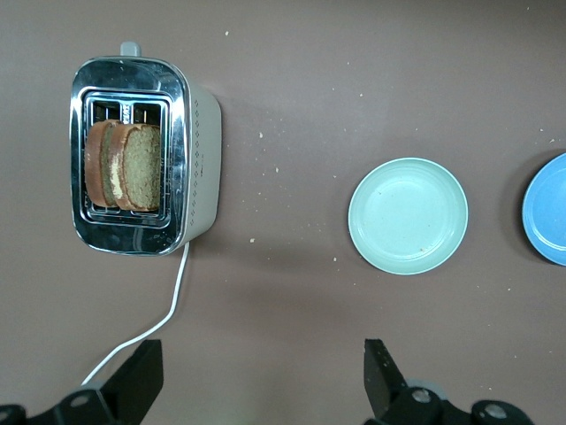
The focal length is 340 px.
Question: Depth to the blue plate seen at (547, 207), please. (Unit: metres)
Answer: 0.562

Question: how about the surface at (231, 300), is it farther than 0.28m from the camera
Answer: yes

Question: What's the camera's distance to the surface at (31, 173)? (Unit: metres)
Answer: 0.624

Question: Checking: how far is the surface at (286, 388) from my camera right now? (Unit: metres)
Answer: 0.651

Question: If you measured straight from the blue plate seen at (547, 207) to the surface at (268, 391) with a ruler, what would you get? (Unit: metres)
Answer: 0.592

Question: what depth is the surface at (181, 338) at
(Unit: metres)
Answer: 0.650

